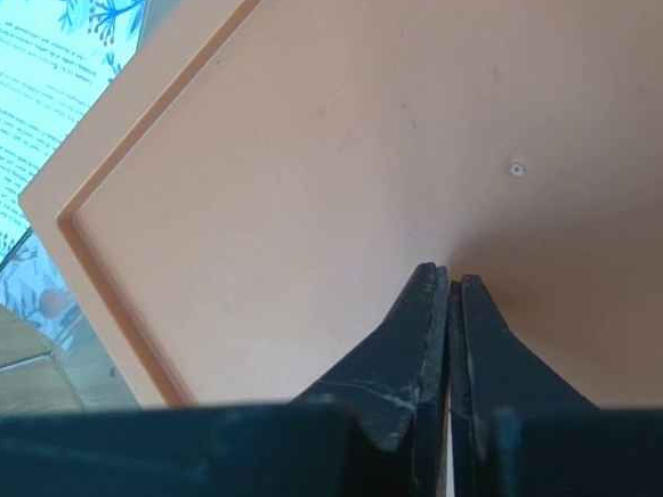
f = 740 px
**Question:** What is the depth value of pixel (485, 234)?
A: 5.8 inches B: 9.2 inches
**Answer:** A

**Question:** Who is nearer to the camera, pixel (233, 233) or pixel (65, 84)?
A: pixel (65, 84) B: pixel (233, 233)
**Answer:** B

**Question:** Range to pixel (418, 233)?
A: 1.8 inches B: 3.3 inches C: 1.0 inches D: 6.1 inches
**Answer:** D

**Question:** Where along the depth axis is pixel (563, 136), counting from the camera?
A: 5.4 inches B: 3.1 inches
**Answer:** A

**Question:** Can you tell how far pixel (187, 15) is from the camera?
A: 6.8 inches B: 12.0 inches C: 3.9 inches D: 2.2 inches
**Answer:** A

